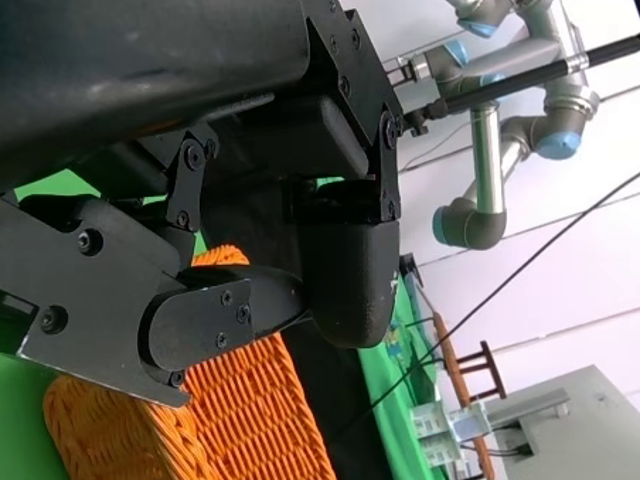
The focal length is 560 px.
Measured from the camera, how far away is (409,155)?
1.921m

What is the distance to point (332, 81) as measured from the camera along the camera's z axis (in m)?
0.109

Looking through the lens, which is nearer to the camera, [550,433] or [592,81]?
[550,433]

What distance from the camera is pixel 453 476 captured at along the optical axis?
101.6cm

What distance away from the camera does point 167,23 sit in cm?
6.4

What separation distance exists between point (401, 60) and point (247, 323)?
1.355m

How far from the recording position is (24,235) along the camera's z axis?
0.076 meters

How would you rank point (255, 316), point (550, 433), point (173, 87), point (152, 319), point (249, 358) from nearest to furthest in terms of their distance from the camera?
point (173, 87), point (152, 319), point (255, 316), point (249, 358), point (550, 433)

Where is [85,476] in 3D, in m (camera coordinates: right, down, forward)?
(-0.115, 0.116, 0.273)

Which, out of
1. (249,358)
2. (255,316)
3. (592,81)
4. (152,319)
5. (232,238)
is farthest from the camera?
(592,81)

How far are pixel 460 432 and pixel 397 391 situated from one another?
0.133 meters

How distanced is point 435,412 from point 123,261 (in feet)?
2.979

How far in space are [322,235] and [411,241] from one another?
1.902 meters

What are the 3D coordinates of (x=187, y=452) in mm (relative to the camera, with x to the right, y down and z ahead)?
(-57, 91, 241)

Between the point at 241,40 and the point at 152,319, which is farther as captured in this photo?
the point at 152,319

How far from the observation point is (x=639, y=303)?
6.383ft

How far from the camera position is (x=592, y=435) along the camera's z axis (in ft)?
4.138

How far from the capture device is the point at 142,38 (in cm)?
6.1

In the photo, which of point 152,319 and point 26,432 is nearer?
point 152,319

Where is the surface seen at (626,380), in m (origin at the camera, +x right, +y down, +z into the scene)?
(1.123, 0.513, 2.020)

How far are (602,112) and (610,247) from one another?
46.5 centimetres

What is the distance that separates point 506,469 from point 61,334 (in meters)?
1.404

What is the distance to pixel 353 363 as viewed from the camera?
0.856m
